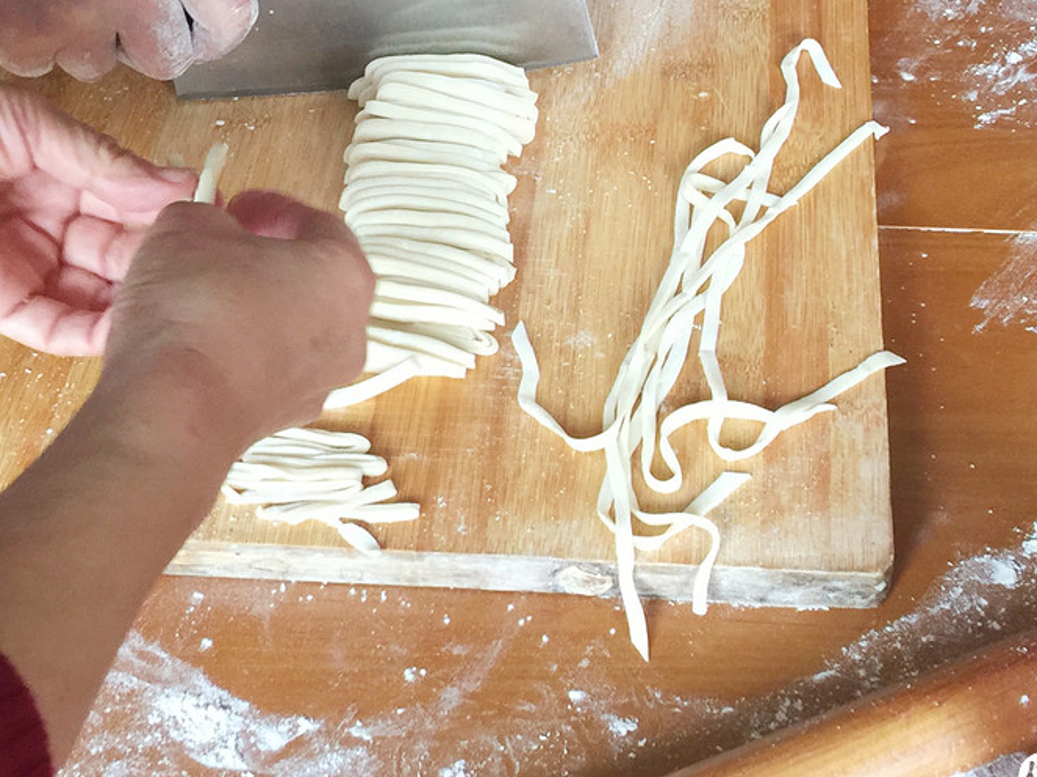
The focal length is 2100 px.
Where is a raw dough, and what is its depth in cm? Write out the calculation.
Pixel: (435, 204)
Edges: (424, 372), (444, 58)
Apparent size = √((444 - 424)² + (372 - 58)²) = 315 px
Physical size ≈ 12.0 cm
Distance = focal length · physical size / apparent size = 2100 · 12.0 / 315 = 80.0 cm
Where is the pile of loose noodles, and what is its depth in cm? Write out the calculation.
Pixel: (673, 344)
Edges: (632, 638), (804, 41)
Apparent size = √((804 - 632)² + (638 - 41)²) = 621 px
Physical size ≈ 22.3 cm
Distance = focal length · physical size / apparent size = 2100 · 22.3 / 621 = 75.4 cm
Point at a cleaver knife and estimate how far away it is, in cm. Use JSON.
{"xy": [351, 7], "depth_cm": 82.2}
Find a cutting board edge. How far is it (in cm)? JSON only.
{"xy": [394, 568], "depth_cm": 72.2}
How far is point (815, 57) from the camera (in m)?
0.833
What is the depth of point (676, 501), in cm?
72.1
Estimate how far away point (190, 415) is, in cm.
57.8
